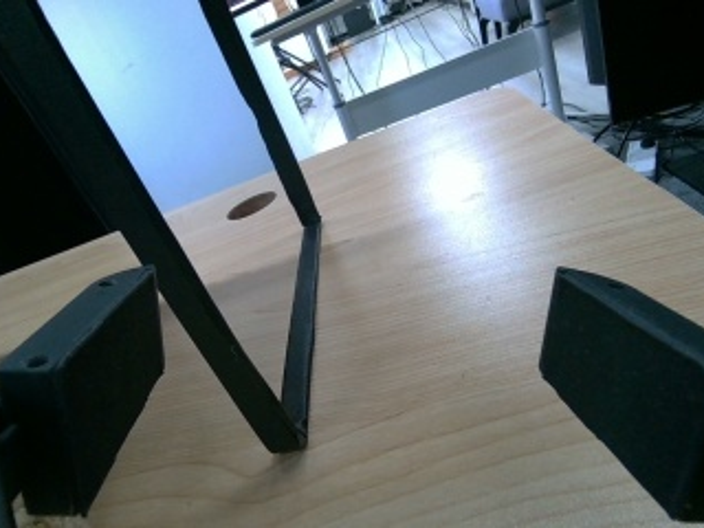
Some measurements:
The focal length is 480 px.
range delta the spot at pixel x=185, y=25 minus the spot at pixel x=524, y=410 ... 1.40 m
range delta the spot at pixel x=487, y=73 minus the spot at pixel x=511, y=192 ... 1.45 m
range delta the spot at pixel x=267, y=34 minus the spot at pixel x=546, y=190 ... 1.13 m
the spot at pixel x=423, y=82 depth value ... 1.74 m
